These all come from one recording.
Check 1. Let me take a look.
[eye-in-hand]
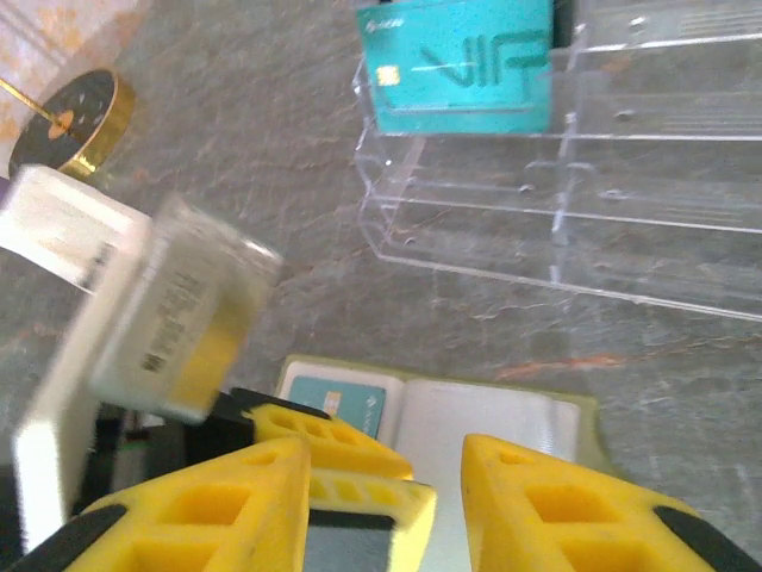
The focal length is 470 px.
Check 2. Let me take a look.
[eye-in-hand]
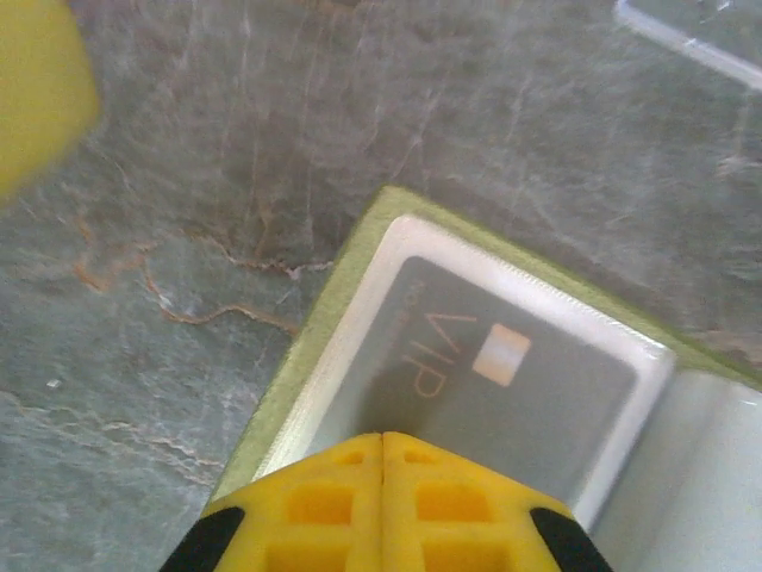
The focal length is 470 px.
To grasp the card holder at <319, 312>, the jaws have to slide left.
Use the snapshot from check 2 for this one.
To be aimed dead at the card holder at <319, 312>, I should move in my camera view up.
